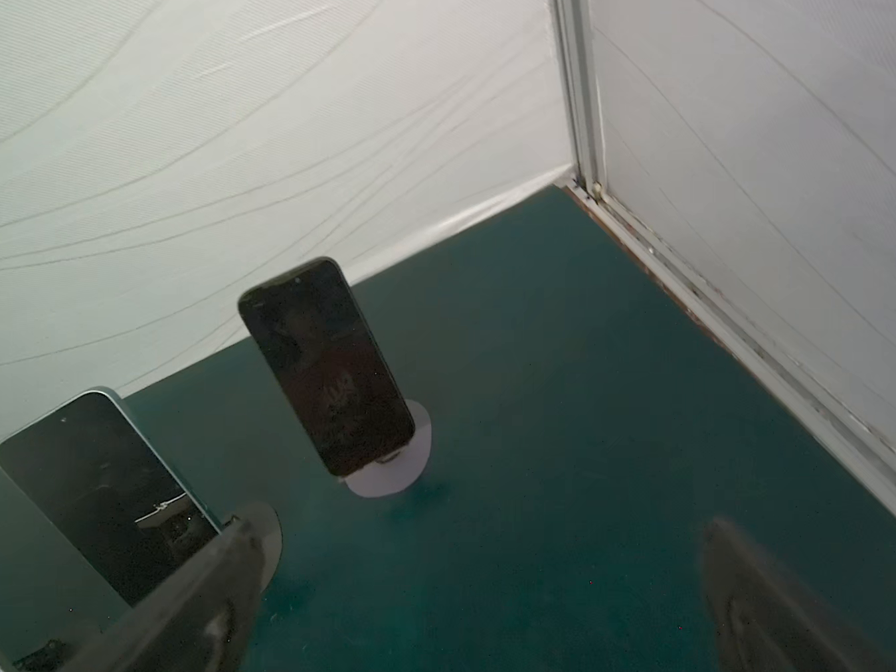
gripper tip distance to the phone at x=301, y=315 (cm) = 25.1
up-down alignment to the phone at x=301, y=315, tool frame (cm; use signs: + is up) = -6.7
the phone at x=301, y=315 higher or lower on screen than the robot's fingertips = higher
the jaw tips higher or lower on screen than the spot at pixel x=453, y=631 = higher
